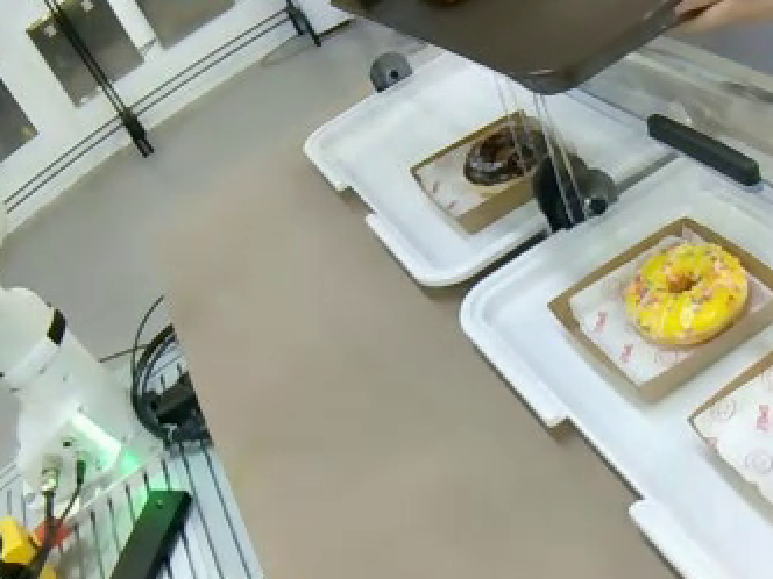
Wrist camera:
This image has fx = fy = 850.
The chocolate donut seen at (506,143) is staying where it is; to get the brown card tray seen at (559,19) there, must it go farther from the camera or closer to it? Farther.
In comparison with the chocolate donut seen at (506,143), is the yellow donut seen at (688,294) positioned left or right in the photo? Right.
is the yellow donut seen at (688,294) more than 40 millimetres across Yes.
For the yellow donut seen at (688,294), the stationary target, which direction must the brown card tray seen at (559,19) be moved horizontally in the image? Right.
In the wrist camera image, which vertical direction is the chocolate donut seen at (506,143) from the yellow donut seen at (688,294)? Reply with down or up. Up.
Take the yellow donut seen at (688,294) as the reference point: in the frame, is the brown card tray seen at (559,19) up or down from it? Up.
